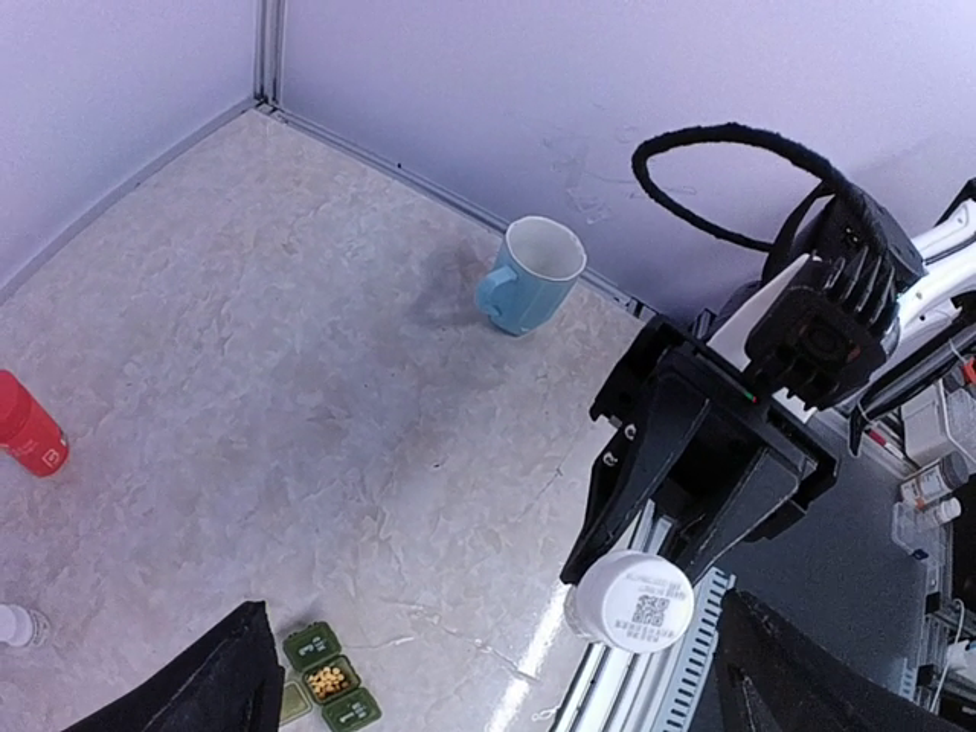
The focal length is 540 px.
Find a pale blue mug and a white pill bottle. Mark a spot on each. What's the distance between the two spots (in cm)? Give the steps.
Pale blue mug: pixel (534, 244), depth ~ 53.2 cm
White pill bottle: pixel (632, 603), depth ~ 12.7 cm
Difference in the image plane ~ 18.4 cm
Depth difference = 53.2 - 12.7 = 40.5 cm
Straight-line distance = sqrt(difference in the image plane**2 + depth difference**2) = sqrt(18.4**2 + 40.5**2) = 44.5 cm
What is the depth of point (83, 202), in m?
0.518
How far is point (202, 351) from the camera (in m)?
0.475
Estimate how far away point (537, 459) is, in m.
0.517
